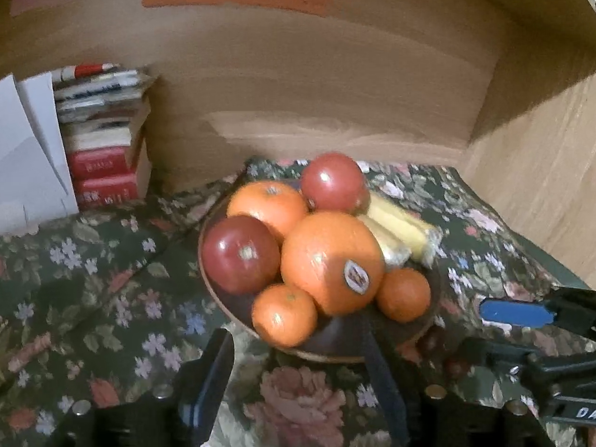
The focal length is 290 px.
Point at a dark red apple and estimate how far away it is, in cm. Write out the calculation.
Position in the image: (241, 250)
Edge pixels: (236, 215), (244, 293)
Span in pixels = sqrt((244 - 236)^2 + (293 - 215)^2) = 78 px
Physical span: about 4.6 cm
Depth = focal length * physical span / span in pixels = 290 * 4.6 / 78 = 17.1 cm
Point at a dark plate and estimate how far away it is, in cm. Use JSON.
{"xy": [335, 340], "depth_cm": 17.2}
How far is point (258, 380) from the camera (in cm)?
15.7
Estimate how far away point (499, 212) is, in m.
0.401
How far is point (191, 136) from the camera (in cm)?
31.0
